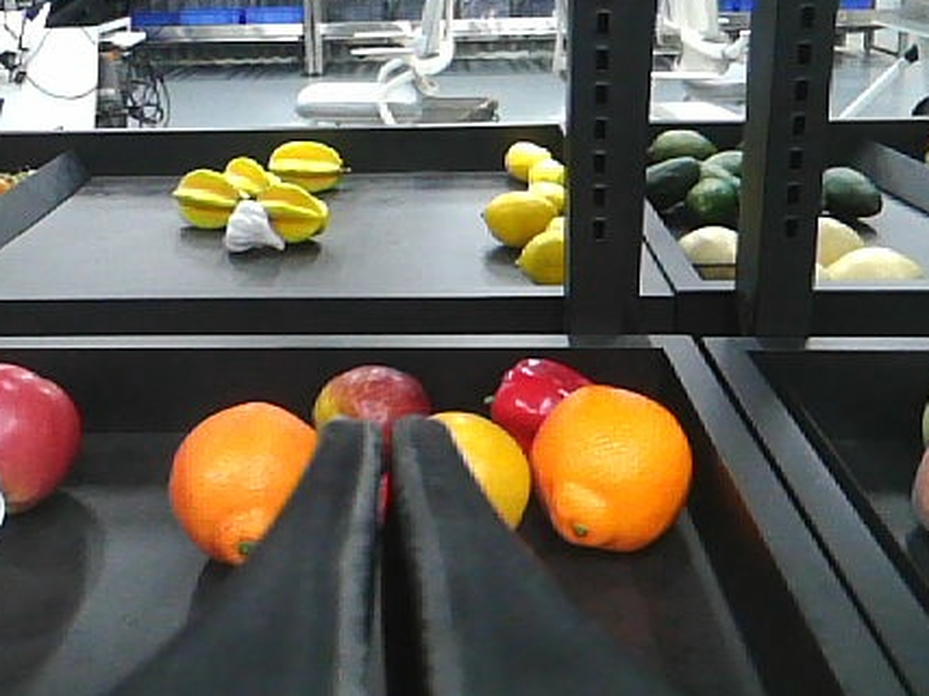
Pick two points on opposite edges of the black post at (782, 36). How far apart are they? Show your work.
Physical size ≈ 5.6 cm
Edge pixels: (750, 34), (835, 40)
Apparent size = √((835 - 750)² + (40 - 34)²) = 85 px
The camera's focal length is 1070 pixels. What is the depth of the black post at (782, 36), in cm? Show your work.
Distance from the camera = focal length · physical size / apparent size = 1070 · 5.6 / 85 = 70.5 cm
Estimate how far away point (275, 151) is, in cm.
155.6
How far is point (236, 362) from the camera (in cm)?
78.6
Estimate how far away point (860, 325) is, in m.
0.859
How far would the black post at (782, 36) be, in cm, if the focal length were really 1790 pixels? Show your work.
Distance from the camera = focal length · physical size / apparent size = 1790 · 5.6 / 85 = 117.9 cm
